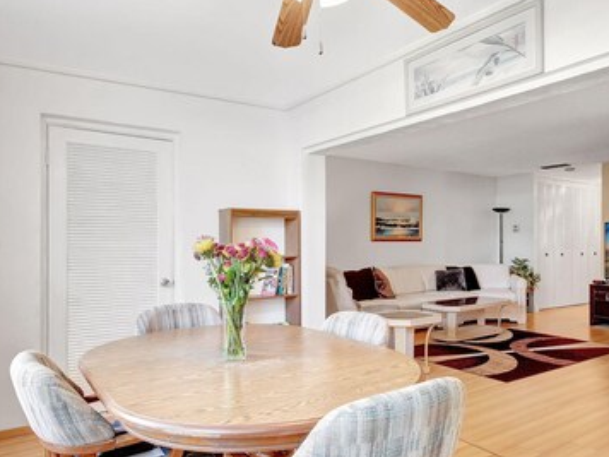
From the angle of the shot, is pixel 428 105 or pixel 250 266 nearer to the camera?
pixel 250 266

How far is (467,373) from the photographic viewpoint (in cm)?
420

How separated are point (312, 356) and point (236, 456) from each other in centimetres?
69

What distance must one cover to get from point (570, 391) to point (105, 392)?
3.54 m

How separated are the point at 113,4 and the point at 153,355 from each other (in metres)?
1.81

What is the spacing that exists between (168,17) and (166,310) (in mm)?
1668

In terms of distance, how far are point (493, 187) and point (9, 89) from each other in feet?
24.7

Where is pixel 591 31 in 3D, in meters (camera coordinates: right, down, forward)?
(1.27, -0.87, 1.96)

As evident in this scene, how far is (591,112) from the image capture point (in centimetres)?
417

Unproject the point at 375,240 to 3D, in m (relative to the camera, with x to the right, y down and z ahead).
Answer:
(1.10, 0.19, 7.00)

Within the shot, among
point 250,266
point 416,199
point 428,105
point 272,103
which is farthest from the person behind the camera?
point 416,199

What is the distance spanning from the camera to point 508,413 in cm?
320

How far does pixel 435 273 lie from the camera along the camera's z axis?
715 cm

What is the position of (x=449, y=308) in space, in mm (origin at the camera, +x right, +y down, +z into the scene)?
(1864, 1028, 5799)

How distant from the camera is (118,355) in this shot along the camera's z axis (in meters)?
2.12

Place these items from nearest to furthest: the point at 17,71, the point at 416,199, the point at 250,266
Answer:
the point at 250,266 < the point at 17,71 < the point at 416,199

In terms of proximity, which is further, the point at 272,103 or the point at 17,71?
the point at 272,103

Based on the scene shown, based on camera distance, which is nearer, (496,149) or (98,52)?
(98,52)

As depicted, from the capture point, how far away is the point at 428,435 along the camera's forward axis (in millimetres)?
1101

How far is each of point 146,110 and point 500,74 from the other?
2.70 meters

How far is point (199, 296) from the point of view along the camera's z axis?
4.00 metres

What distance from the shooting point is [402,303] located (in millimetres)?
5993

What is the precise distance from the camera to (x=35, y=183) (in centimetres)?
352
